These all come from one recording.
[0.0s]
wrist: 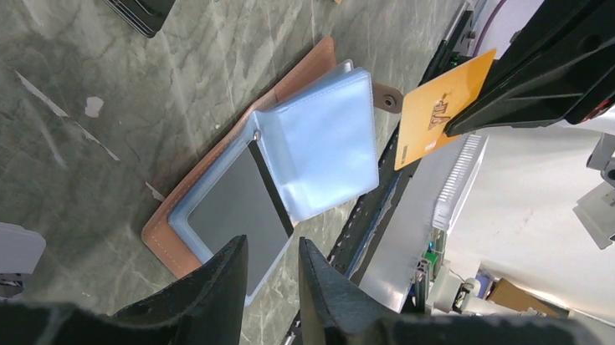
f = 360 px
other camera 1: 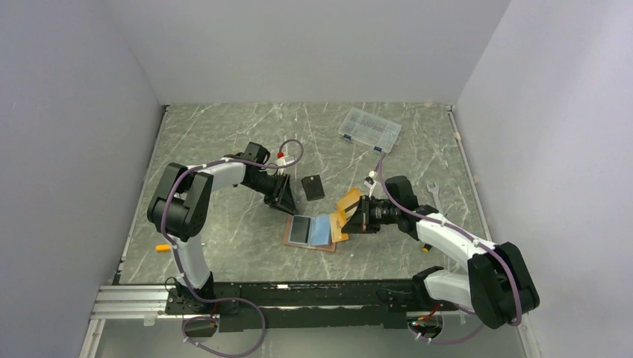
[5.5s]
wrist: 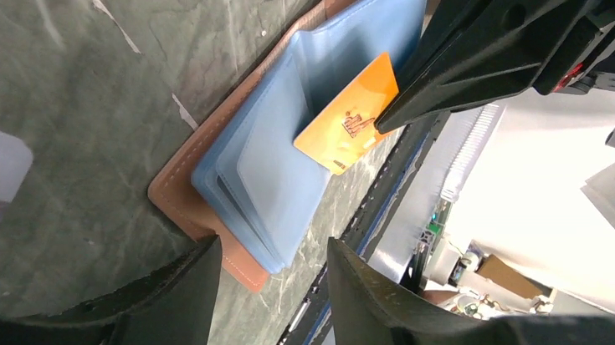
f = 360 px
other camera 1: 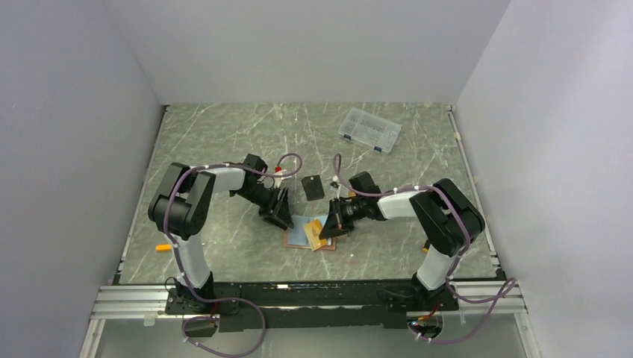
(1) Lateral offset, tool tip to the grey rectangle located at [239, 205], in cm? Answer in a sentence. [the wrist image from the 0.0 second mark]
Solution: It comes to 1.9 cm to the left.
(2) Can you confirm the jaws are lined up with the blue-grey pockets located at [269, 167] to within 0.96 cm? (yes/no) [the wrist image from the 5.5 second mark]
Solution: no
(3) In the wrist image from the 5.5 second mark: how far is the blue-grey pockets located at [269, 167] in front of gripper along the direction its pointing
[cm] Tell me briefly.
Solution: Approximately 2.5 cm.
